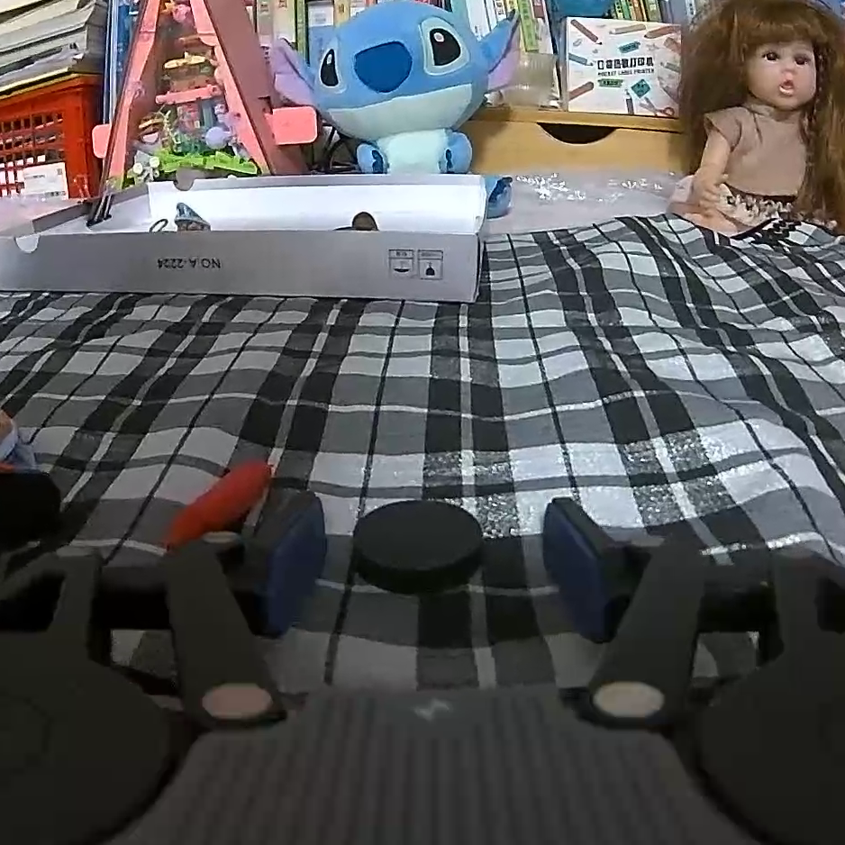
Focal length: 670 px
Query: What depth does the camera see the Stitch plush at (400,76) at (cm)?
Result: 50.5
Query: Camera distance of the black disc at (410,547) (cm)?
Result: 16.1
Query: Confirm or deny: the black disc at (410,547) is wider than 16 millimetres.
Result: Yep.
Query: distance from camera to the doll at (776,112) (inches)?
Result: 20.0
